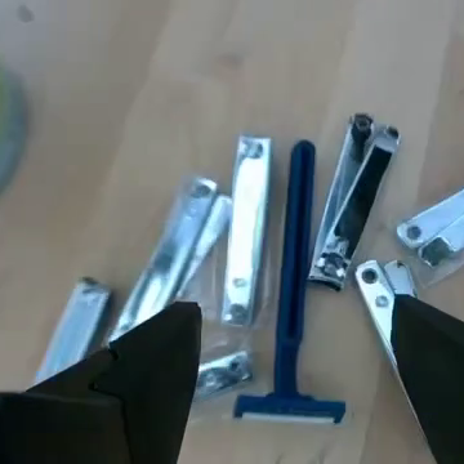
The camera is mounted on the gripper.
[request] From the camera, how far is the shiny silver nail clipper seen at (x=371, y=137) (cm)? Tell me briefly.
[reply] 18.0 cm from the camera.
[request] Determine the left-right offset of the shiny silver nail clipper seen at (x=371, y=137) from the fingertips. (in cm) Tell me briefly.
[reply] Something like 4.0 cm to the right.
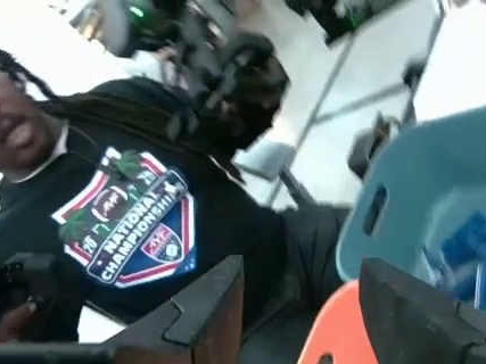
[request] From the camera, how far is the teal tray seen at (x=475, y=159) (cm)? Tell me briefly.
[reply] 26.7 cm from the camera.
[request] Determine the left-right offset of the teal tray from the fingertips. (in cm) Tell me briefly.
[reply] Something like 14.4 cm to the right.
